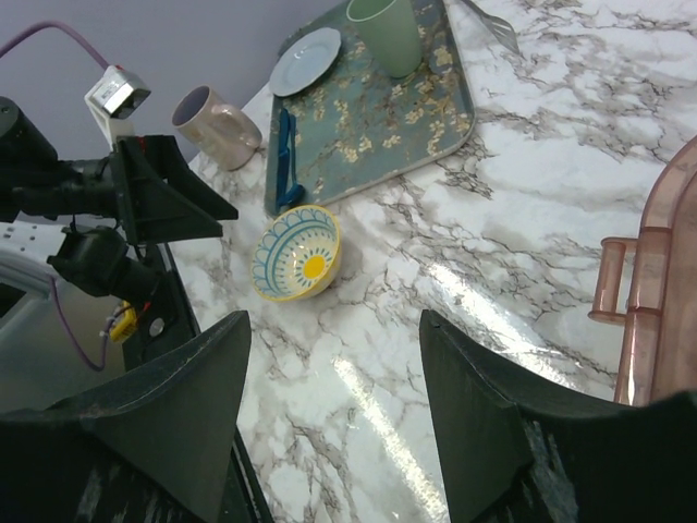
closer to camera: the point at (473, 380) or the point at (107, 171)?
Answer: the point at (473, 380)
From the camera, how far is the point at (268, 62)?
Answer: ~836 mm
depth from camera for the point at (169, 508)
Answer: ~83 mm
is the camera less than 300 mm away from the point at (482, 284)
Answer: no
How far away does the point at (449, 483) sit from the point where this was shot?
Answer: ~106 mm
